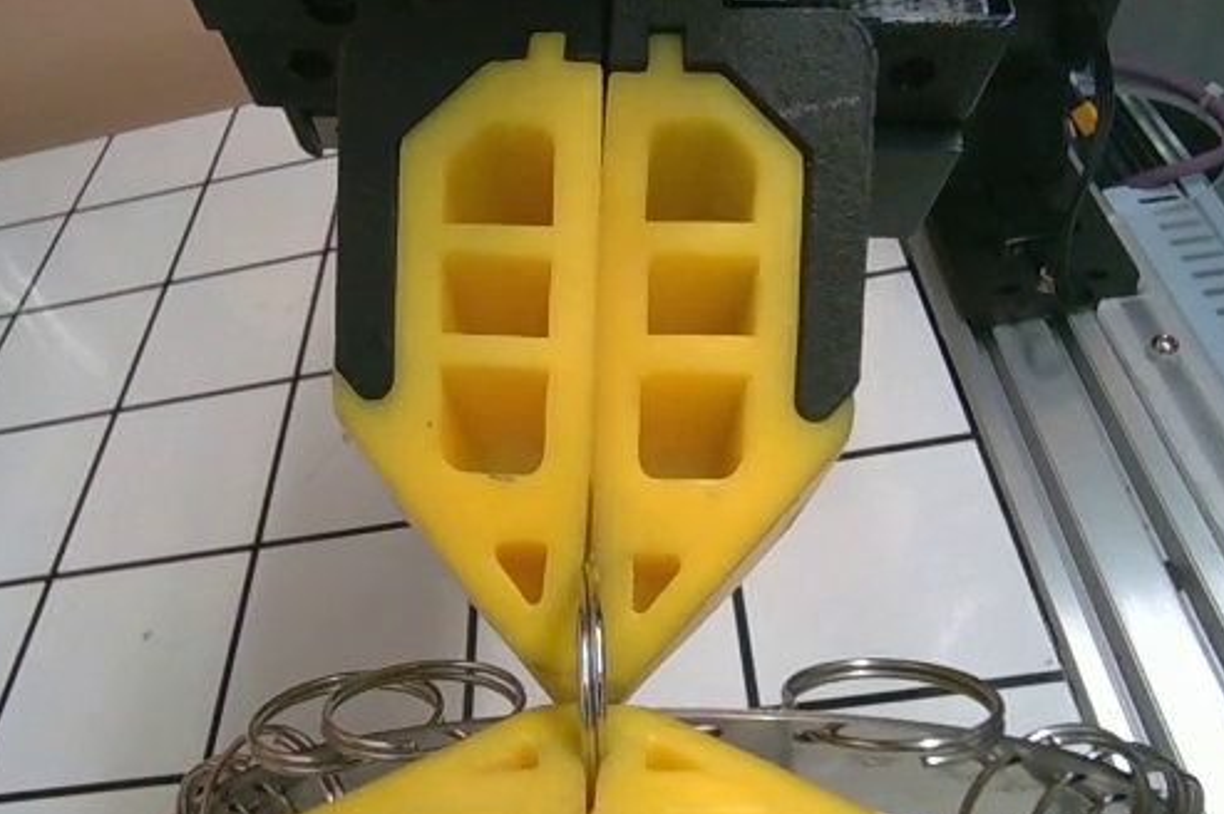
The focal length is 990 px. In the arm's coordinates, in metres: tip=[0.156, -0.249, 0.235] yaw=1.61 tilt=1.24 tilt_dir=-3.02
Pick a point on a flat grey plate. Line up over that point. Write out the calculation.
Flat grey plate: at (865, 753)
Where the gripper would land: below the image
Gap right in the image ≈ 0.036 m
Gap up in the image ≈ 0.085 m
Image right, in the arm's axes = (cos(yaw), sin(yaw)) = (cos(1.61), sin(1.61)) = (-0.039, 0.999)
Image up, in the arm's axes = (-sin(yaw), cos(yaw)) = (-0.999, -0.039)
Move = gap right × image right + gap up × image up = 0.036 × (-0.039, 0.999) + 0.085 × (-0.999, -0.039) = (-0.086, 0.033) m
Target = tip + move = (0.156, -0.249) + (-0.086, 0.033) = (0.070, -0.216) m
Length of the move = √((-0.086)² + 0.033²) = 0.092 m
Lined up already (within 0.02 m)? 0.092 ≥ 0.02, so no
